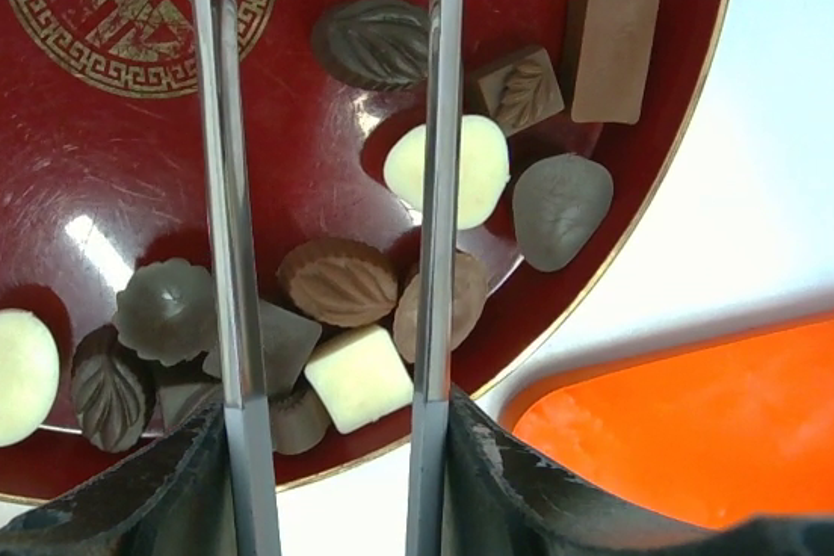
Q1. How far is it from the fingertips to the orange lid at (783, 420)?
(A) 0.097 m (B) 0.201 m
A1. (B) 0.201 m

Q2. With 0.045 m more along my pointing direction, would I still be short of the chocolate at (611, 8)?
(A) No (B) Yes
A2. (B) Yes

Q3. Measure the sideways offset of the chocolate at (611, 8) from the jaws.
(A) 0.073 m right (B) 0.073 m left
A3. (A) 0.073 m right

